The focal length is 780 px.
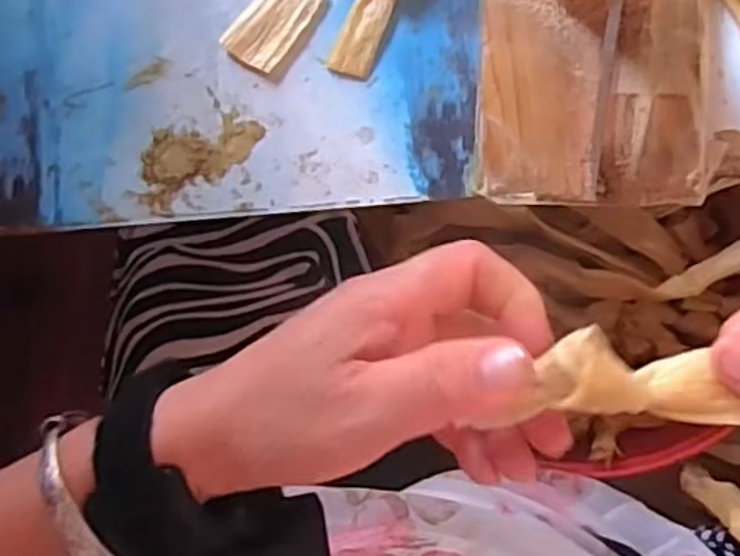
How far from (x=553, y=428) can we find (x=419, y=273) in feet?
0.247

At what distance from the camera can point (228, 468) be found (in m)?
0.255

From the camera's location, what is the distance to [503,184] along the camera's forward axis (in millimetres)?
304

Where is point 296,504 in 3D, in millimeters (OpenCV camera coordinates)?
(-27, 82, 307)

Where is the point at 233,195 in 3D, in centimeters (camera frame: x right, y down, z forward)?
(-5.8, -3.6, 33.1)

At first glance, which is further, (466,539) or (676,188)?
(466,539)

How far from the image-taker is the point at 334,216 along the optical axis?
0.428m

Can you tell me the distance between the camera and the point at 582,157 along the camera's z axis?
30.3cm

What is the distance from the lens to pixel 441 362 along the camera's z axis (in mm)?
235

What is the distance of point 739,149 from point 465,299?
142mm

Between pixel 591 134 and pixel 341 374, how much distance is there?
0.141m

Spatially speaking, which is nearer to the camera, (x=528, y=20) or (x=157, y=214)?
(x=528, y=20)

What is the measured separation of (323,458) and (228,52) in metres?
0.178

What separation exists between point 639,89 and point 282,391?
0.589ft

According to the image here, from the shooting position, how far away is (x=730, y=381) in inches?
9.91

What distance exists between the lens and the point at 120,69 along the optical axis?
13.14 inches

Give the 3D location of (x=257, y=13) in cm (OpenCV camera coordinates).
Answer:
(-4.9, -11.6, 32.6)

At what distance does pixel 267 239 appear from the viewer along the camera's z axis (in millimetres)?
405

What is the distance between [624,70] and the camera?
11.81 inches

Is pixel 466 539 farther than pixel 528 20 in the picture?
Yes

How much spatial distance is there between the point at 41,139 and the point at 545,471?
31.5cm
